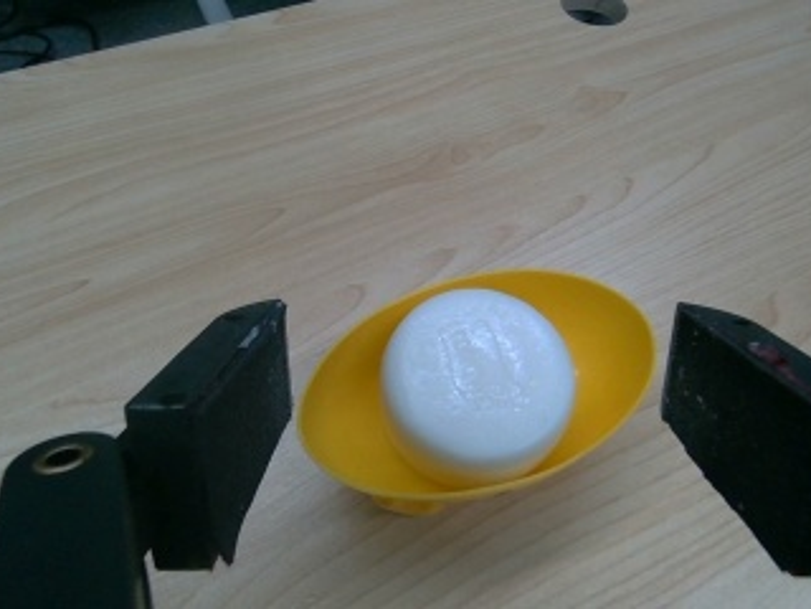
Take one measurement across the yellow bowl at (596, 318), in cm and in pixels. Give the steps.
Physical size ≈ 12.4 cm
Opposite edges: (300, 436), (649, 338)
Apparent size = √((649 - 300)² + (436 - 338)²) = 362 px
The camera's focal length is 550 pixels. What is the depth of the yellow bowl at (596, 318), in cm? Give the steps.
Distance from the camera = focal length · physical size / apparent size = 550 · 12.4 / 362 = 18.8 cm
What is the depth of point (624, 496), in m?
0.22
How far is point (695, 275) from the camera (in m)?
0.28
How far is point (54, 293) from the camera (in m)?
0.26
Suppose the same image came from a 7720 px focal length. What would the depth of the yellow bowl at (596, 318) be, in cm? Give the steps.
Distance from the camera = focal length · physical size / apparent size = 7720 · 12.4 / 362 = 264.4 cm
